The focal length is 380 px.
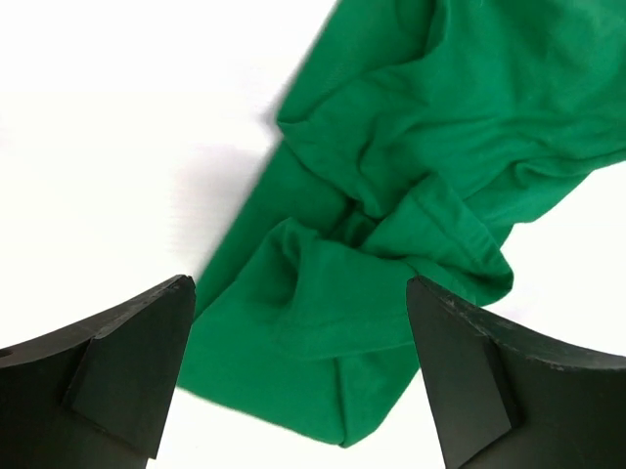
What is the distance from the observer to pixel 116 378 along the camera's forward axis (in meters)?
0.093

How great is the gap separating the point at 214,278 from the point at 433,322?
0.151 meters

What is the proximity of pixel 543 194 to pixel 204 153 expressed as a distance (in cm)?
21.3

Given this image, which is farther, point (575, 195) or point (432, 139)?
point (575, 195)

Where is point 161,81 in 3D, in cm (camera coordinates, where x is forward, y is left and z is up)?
(18.9, 7.6, 7.9)

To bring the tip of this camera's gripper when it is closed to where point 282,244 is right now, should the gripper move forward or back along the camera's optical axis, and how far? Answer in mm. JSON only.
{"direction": "forward", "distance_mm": 73}

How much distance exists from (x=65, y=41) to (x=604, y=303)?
0.441 meters

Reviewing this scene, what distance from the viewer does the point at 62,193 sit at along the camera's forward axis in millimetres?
197

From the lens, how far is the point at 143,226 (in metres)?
0.213

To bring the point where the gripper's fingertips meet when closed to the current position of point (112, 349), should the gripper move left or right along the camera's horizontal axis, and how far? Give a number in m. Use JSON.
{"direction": "left", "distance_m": 0.043}

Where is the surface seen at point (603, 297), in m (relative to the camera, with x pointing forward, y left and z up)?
(0.342, -0.261, -0.052)

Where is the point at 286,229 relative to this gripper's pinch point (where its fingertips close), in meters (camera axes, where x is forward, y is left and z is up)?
(0.069, 0.011, 0.022)

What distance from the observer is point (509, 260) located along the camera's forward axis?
294 millimetres

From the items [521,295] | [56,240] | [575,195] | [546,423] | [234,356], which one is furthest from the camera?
[521,295]

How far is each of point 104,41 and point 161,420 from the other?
168 millimetres

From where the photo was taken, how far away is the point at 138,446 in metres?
0.104

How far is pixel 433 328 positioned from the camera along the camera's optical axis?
0.395ft

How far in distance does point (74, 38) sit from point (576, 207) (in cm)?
34.0

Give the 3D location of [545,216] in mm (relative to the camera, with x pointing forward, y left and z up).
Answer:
(287, -174, 18)

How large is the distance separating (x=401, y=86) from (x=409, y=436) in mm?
299

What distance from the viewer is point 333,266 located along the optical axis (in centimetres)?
22.0

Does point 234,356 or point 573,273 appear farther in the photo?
point 573,273

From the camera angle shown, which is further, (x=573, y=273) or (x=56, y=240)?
(x=573, y=273)

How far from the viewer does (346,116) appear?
0.214m

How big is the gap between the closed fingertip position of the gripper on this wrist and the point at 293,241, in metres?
0.073

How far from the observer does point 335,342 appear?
0.218 meters

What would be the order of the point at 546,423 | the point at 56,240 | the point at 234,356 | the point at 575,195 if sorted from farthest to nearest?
1. the point at 575,195
2. the point at 234,356
3. the point at 56,240
4. the point at 546,423
